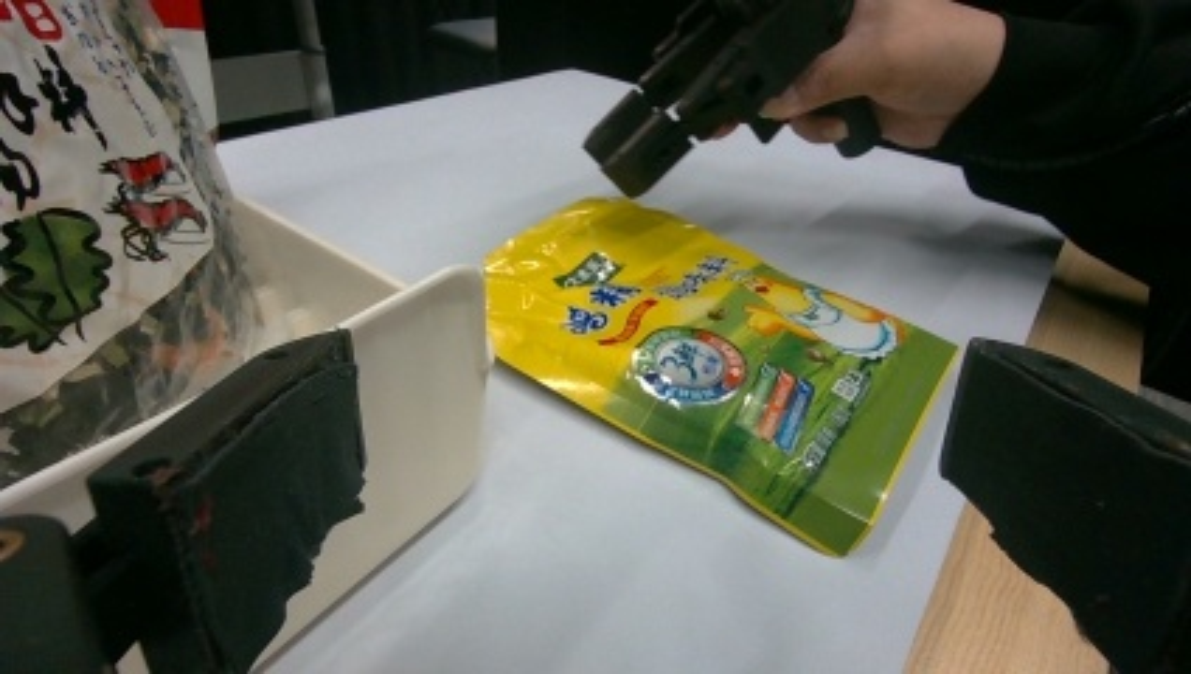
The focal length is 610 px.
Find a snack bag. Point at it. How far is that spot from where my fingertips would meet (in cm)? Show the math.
Where the fingertips would meet: pixel (647, 378), depth ≈ 11.4 cm
Snack bag: pixel (762, 374), depth ≈ 22.6 cm
Forward = object depth - fingertip depth = 22.6 - 11.4 = 11.2 cm
Right of the fingertips ≈ 5.2 cm
Down from the fingertips ≈ 0.6 cm
Total distance = √(forward² + right² + down²) = √(11.2² + 5.2² + 0.6²) = 12.4 cm
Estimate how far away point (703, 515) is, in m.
0.199
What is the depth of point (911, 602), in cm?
18.0
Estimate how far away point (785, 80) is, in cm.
26.6
